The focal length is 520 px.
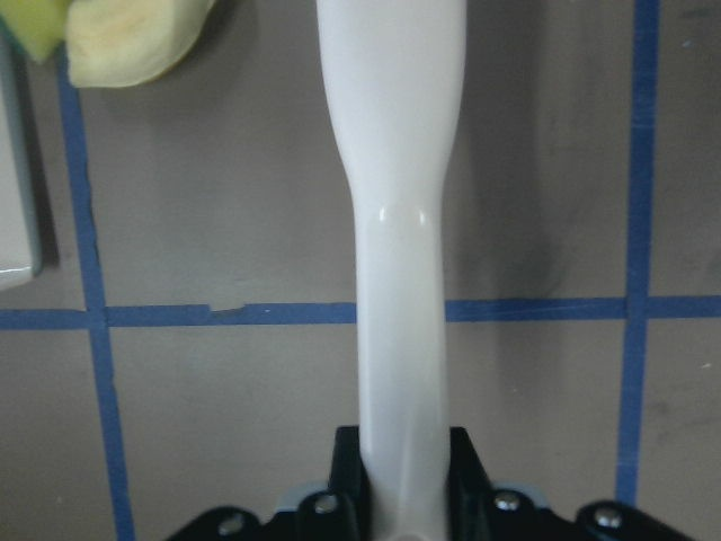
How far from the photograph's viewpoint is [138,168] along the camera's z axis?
0.23 meters

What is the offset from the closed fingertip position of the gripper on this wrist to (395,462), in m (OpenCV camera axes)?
(-0.004, -0.012, -0.031)

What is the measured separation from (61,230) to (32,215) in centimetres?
1.5

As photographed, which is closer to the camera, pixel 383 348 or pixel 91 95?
pixel 383 348

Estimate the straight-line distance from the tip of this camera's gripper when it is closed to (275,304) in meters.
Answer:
0.10

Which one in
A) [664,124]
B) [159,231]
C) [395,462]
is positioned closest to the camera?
[395,462]

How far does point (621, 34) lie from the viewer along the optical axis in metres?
0.21

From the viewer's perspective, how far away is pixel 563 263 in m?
0.23

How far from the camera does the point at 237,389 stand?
24.9cm

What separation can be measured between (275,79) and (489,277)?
12.6cm

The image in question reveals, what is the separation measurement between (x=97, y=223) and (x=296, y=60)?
0.12 m

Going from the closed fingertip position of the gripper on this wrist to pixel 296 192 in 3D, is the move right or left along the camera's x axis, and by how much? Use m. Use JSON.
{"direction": "left", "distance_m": 0.042}

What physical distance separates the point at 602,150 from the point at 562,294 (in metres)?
0.06

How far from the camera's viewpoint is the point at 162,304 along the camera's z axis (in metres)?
0.24

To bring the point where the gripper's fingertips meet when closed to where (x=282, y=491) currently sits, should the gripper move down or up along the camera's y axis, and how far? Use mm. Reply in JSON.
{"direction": "down", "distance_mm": 51}

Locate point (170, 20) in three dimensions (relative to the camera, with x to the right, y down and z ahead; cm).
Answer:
(-7.4, -9.3, 19.6)

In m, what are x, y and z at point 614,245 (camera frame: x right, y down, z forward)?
(0.106, -0.009, 0.224)

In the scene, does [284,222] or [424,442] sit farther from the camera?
[284,222]

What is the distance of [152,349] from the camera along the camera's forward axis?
24.8cm

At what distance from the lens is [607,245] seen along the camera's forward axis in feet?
0.74

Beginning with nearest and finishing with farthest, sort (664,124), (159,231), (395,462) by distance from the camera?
(395,462)
(664,124)
(159,231)

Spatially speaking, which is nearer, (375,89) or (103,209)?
(375,89)

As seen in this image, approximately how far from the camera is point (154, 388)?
252 millimetres

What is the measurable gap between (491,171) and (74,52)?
0.17 m

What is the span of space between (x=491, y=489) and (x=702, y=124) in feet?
0.59

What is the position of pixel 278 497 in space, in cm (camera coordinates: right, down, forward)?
(-4.4, 11.4, 25.7)

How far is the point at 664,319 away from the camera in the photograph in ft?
0.75
